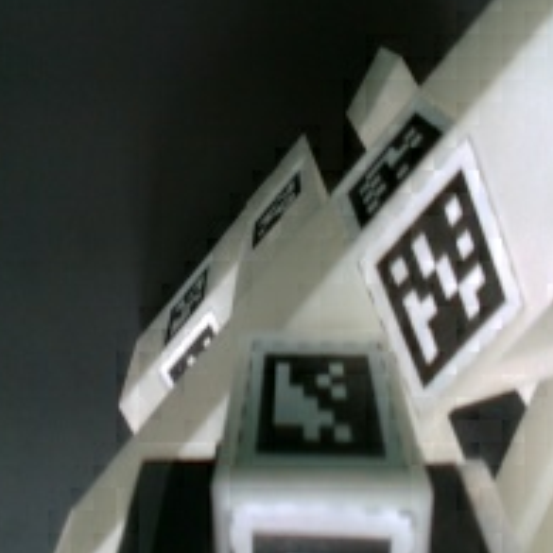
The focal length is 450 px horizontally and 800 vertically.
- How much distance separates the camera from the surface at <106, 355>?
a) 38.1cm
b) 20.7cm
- b)
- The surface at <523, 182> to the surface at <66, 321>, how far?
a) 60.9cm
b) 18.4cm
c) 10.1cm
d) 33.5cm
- b)
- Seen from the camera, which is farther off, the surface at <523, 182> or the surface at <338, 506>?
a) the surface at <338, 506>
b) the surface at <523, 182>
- b)
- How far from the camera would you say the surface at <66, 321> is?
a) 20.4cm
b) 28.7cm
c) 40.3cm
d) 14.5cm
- a)
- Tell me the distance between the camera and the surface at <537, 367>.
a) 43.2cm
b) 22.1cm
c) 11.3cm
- c)
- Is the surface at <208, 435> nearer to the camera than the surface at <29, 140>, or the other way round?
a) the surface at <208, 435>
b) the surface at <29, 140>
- a)
